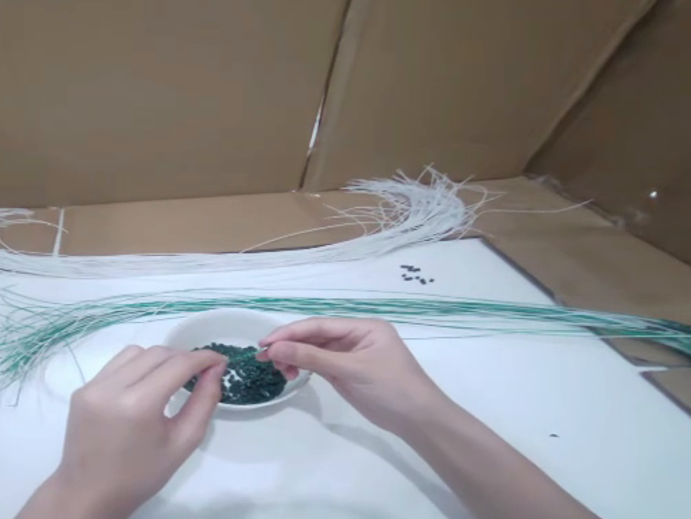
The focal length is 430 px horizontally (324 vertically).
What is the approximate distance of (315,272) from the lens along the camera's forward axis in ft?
1.625

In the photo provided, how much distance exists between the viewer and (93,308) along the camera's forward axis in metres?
0.369

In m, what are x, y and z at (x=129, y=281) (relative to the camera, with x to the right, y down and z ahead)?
(-0.218, 0.027, 0.415)

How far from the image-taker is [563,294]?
542 millimetres

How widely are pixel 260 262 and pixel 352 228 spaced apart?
0.145 metres

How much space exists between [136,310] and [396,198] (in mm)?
422

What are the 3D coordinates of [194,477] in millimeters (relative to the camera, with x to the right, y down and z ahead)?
(-93, 193, 260)

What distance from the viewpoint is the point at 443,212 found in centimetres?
62.8

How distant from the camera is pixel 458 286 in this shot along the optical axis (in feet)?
1.723

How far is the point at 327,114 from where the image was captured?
602 millimetres

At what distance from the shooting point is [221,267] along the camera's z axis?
0.469m

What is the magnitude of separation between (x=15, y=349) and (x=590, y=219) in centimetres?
71.6

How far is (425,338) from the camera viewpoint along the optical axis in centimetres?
43.7

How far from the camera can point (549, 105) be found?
28.36 inches

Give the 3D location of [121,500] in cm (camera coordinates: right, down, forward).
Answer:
(-9.4, 14.6, 16.4)

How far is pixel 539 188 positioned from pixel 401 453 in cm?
59.9
